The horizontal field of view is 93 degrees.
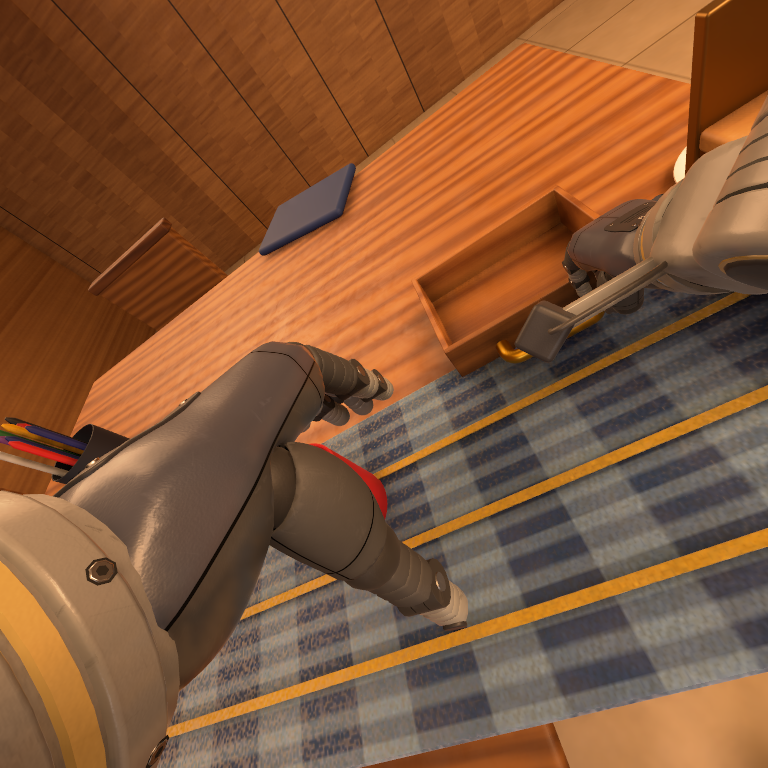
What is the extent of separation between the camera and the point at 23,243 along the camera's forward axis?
2.98 metres

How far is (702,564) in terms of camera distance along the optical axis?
263 mm

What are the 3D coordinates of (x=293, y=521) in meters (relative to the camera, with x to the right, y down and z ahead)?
(-0.023, 0.035, 0.093)

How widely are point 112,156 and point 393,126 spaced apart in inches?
84.01

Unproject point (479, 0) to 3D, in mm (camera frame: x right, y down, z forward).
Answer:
(652, -2619, 2496)

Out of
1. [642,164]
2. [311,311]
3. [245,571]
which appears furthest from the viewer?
[311,311]

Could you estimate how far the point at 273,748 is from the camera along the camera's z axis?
0.36 meters

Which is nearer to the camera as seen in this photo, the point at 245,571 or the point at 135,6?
the point at 245,571

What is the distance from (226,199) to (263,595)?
11.124ft

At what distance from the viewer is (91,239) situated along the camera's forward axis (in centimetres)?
308.4

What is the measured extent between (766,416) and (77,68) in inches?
145.19

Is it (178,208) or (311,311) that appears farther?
(178,208)

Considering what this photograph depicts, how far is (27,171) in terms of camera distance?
2.67m

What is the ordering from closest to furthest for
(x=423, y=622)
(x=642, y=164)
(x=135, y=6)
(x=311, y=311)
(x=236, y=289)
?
(x=423, y=622), (x=642, y=164), (x=311, y=311), (x=236, y=289), (x=135, y=6)

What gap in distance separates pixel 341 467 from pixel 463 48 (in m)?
3.61

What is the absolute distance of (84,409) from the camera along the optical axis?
1.23 metres

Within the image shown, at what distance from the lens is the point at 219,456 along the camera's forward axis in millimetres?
80

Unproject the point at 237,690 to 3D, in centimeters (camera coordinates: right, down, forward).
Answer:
(-16.5, 34.5, 41.1)

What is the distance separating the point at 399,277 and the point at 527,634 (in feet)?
1.78

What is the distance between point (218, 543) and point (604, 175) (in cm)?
65.5

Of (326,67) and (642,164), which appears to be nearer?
(642,164)

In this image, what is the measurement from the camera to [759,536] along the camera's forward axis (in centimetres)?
25.5

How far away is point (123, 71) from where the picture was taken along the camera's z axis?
239.9 cm
